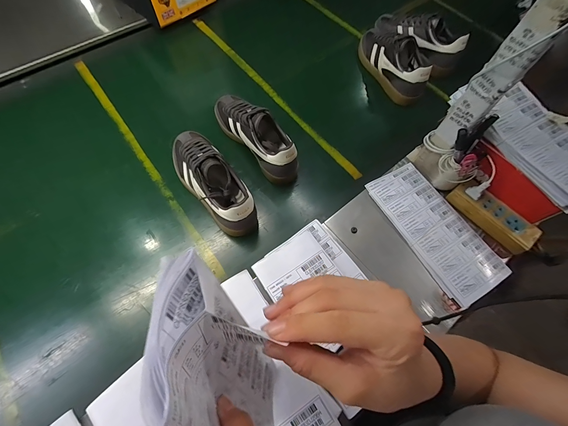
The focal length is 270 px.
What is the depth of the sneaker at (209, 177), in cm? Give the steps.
Edge pixels: (176, 137), (253, 232)
Real span across the view ≈ 23.7 cm
Span in pixels = sqrt((253 - 176)^2 + (232 - 137)^2) = 122 px
Distance from the camera = focal length * real span / span in pixels = 270 * 23.7 / 122 = 52.5 cm
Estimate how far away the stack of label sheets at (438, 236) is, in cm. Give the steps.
Edge pixels: (387, 174), (487, 293)
Real span across the view ≈ 29.3 cm
Span in pixels = sqrt((487 - 387)^2 + (293 - 174)^2) = 155 px
Distance from the camera = focal length * real span / span in pixels = 270 * 29.3 / 155 = 51.0 cm
